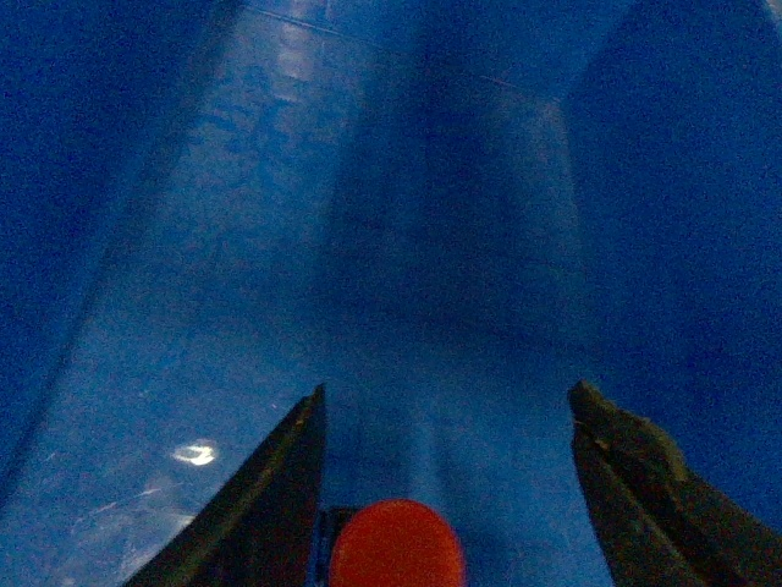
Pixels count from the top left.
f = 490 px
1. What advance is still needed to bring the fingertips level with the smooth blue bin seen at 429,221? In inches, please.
I'd say 9.9 in.
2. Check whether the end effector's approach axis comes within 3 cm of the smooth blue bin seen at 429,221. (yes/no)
no
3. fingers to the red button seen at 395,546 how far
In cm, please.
Something like 3.2 cm.
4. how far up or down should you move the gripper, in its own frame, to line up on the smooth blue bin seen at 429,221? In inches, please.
It's 2.2 in down.
